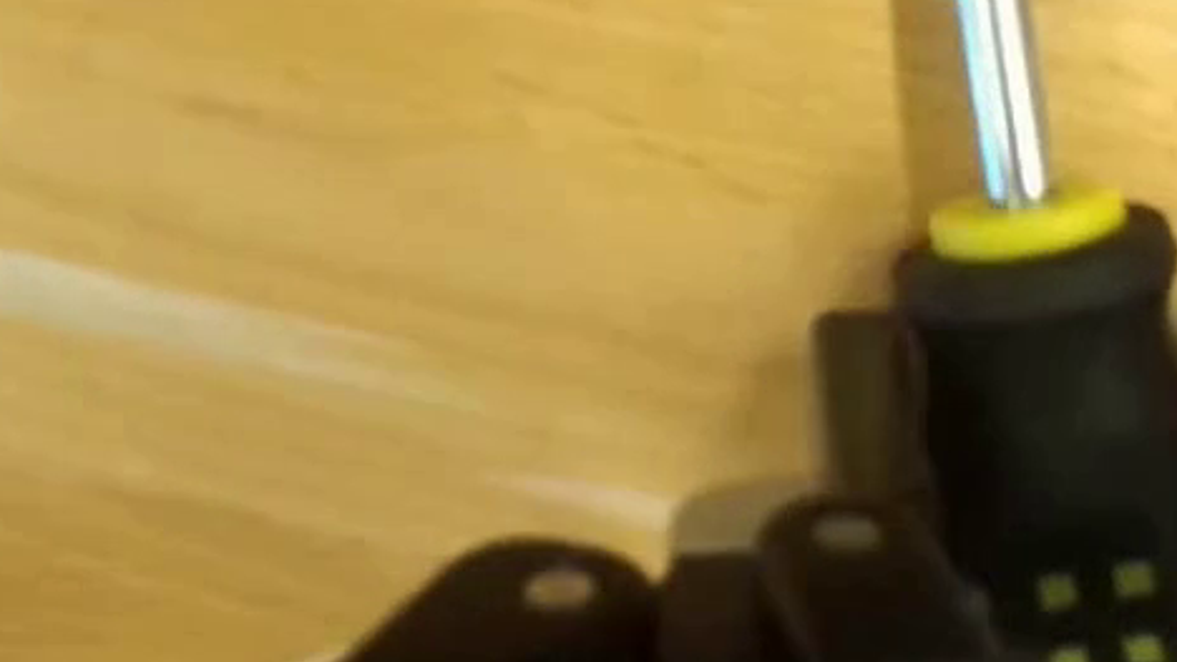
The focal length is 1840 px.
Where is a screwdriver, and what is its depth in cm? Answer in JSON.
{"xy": [1070, 431], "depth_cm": 14.7}
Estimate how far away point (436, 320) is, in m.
0.17
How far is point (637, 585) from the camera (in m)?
0.12
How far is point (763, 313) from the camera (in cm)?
16.4
